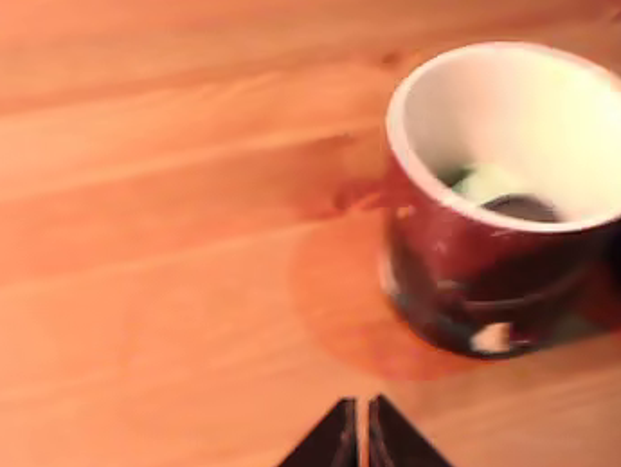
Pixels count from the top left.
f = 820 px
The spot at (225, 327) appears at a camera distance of 29.3 cm.
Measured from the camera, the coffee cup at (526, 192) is 30.1 cm away.
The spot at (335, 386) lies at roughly 28.0 cm from the camera.
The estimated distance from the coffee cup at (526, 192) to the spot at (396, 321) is 6.8 cm.
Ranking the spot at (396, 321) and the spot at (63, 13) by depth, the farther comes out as the spot at (63, 13).
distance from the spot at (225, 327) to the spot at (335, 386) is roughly 4.5 cm
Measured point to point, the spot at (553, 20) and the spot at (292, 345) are 24.0 cm apart.
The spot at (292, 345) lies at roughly 29.0 cm from the camera.
